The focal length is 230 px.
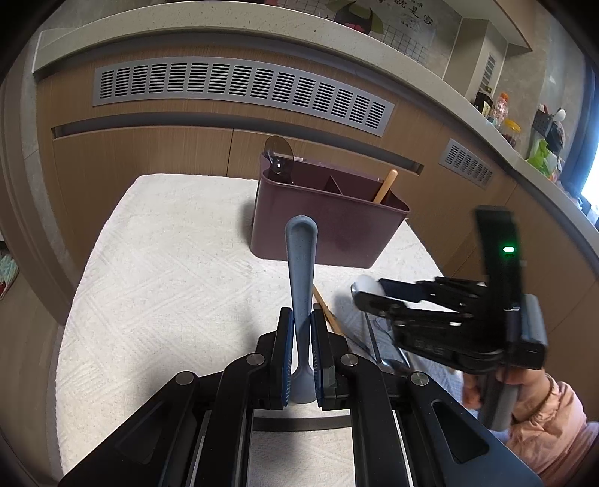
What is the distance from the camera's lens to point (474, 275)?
2.293ft

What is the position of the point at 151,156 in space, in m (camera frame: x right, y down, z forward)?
(-0.286, -0.188, 0.349)

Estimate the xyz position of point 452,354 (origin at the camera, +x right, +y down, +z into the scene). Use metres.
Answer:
(0.099, 0.065, 0.115)

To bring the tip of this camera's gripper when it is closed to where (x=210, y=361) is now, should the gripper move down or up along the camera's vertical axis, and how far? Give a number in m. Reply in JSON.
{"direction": "down", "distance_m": 0.060}

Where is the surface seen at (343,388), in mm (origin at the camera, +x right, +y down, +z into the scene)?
(14, 44, 65)

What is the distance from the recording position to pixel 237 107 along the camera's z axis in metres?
0.332

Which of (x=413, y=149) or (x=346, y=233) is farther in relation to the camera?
(x=413, y=149)

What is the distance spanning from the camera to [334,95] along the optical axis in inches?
13.60

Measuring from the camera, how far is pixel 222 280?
243mm

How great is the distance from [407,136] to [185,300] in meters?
0.516

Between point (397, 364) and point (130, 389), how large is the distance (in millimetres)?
268

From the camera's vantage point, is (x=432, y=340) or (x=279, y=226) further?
(x=279, y=226)

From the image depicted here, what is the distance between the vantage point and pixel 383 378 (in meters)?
0.062

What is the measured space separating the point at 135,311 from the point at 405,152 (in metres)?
0.566

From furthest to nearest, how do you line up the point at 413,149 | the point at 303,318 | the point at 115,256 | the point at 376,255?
1. the point at 413,149
2. the point at 376,255
3. the point at 115,256
4. the point at 303,318

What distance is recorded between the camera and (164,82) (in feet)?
0.855

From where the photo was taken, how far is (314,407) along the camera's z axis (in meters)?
0.169

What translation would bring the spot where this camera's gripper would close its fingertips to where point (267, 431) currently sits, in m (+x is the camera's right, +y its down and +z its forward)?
(-0.026, 0.108, 0.013)

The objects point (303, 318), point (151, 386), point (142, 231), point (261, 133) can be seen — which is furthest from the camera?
point (261, 133)

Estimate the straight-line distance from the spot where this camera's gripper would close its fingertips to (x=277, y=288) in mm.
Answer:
130

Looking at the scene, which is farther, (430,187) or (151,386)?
(430,187)

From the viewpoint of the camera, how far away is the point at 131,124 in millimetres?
296

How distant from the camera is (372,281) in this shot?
0.241 m

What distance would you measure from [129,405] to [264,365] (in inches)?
6.30

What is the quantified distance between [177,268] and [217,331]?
9.1 cm

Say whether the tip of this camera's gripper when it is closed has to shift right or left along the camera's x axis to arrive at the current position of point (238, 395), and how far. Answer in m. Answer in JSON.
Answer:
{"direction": "left", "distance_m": 0.017}

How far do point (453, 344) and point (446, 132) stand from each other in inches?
21.01
